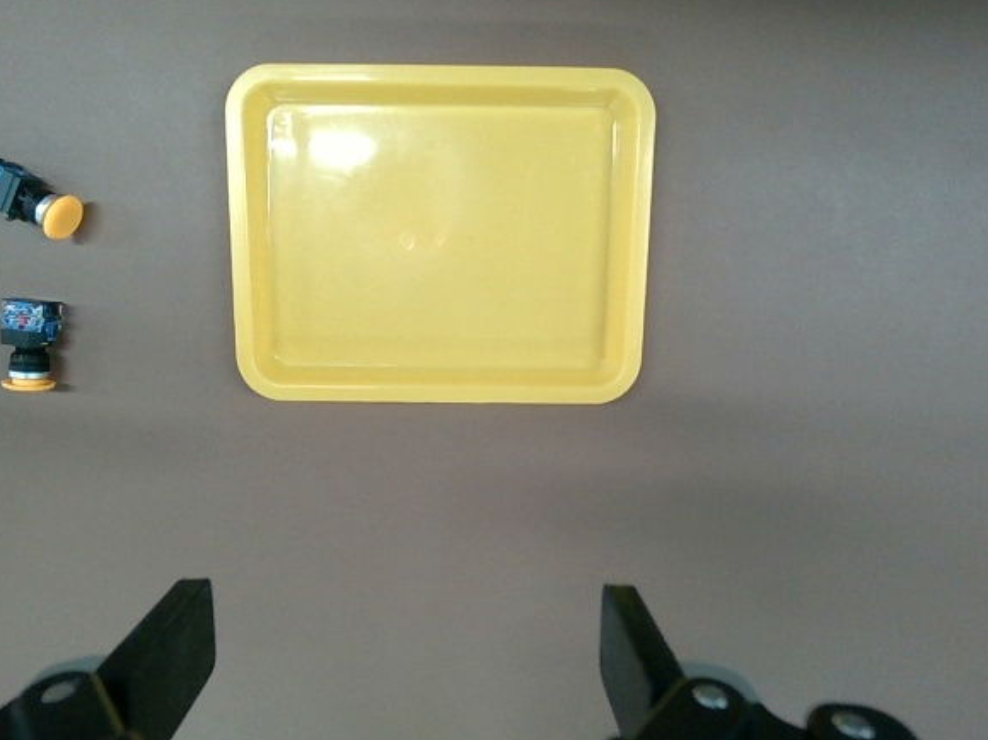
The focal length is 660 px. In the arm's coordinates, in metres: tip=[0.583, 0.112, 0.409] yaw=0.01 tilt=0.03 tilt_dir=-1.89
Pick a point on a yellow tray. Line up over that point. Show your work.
Yellow tray: at (439, 231)
Where the gripper would land: (444, 359)
Error right in the image ≈ -0.002 m
Error up in the image ≈ 0.108 m
Image right, in the arm's axes = (cos(yaw), sin(yaw)) = (cos(0.01), sin(0.01)) = (1.000, 0.010)
Image up, in the arm's axes = (-sin(yaw), cos(yaw)) = (-0.010, 1.000)
Move = error right × image right + error up × image up = -0.002 × (1.000, 0.010) + 0.108 × (-0.010, 1.000) = (-0.003, 0.108) m
New position = tip + move = (0.583, 0.112) + (-0.003, 0.108) = (0.580, 0.220) m
Distance to move = √((-0.003)² + 0.108²) = 0.108 m
Lined up already (within 0.02 m)? 0.108 ≥ 0.02, so no
